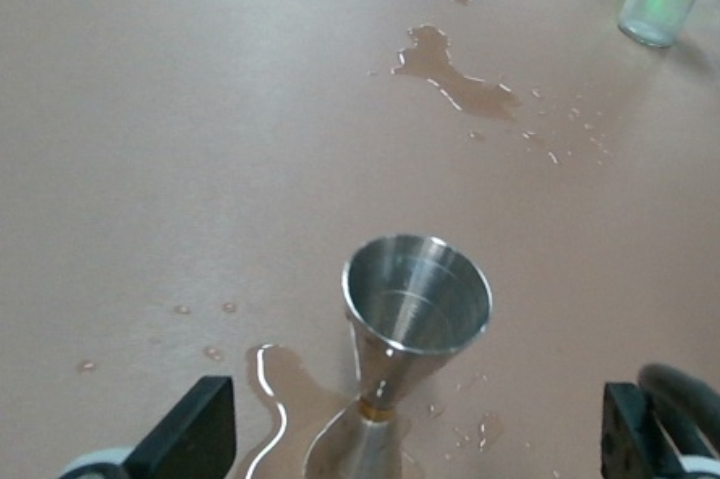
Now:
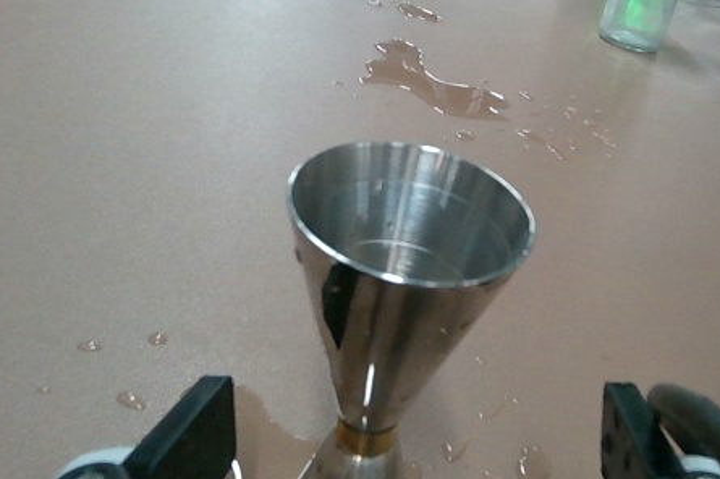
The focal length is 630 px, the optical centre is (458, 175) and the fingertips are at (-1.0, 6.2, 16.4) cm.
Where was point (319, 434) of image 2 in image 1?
[344, 392]
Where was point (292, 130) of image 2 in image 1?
[330, 122]
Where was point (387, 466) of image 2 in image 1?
[388, 426]
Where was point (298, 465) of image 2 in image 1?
[328, 412]
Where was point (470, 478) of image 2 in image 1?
[444, 431]
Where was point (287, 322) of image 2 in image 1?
[321, 299]
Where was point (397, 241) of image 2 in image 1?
[409, 293]
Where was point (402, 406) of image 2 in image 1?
[400, 398]
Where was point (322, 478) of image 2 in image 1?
[347, 430]
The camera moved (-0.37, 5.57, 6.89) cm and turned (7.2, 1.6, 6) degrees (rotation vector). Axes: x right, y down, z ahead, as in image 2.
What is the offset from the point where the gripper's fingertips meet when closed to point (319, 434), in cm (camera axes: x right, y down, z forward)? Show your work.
Match in image 1: (344, 392)
Lens distortion: small
With the camera's turn undone = (344, 392) rotated by (-7.2, -1.6, -6) degrees = (348, 499)
Shift in y = 499 - 434 = 65 px
Pixels from centre = 499 - 175 = 324 px
Depth = (focal length * move down - pixels from centre * move ahead) / shift = (630 * 5.57 - 324 * 6.89) / 65 = (3509.1 - 2232.36) / 65 = 1276.74 / 65 = 19.6 cm
Right of the camera = (x - centre x) * depth / focal length = (319 - 458) * 19.6 / 630 = -4.3 cm
Down from the camera = (y - centre y) * depth / focal length = (434 - 175) * 19.6 / 630 = 8.1 cm
From the fingertips = (right, down, depth) - fingertips = (-4.3, 8.1, 19.6) - (-1.0, 6.2, 16.4) = (-3.3, 1.9, 3.2) cm
Is that point where the fingertips would close? no
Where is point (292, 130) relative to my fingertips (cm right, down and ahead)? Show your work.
Match in image 1: (330, 122)
Lens distortion: small
With the camera's turn undone = (330, 122) rotated by (-7.2, -1.6, -6) degrees = (311, 216)
Shift in y = 216 - 130 = 86 px
Pixels from centre = 216 - 175 = 41 px
Depth = (focal length * move down - pixels from centre * move ahead) / shift = (630 * 5.57 - 41 * 6.89) / 86 = (3509.1 - 282.49) / 86 = 3226.61 / 86 = 37.5 cm
Right of the camera = (x - centre x) * depth / focal length = (292 - 458) * 37.5 / 630 = -9.9 cm
Down from the camera = (y - centre y) * depth / focal length = (130 - 175) * 37.5 / 630 = -2.7 cm
From the fingertips = (right, down, depth) - fingertips = (-9.9, -2.7, 37.5) - (-1.0, 6.2, 16.4) = (-8.9, -8.9, 21.1) cm
Is that point where the fingertips would close? no
